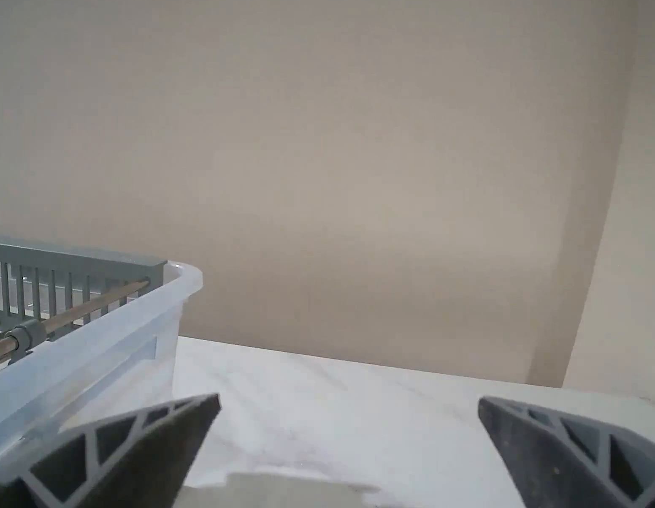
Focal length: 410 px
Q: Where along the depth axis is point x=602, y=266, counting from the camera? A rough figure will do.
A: Somewhere near 97 cm.
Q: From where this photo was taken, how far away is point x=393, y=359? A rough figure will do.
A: Close to 106 cm.
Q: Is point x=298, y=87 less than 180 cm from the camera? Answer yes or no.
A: yes
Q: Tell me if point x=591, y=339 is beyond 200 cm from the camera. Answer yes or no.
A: no
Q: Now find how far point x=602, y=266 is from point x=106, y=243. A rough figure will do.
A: Estimated: 126 cm.
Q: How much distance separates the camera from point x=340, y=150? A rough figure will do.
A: It's about 97 cm away.
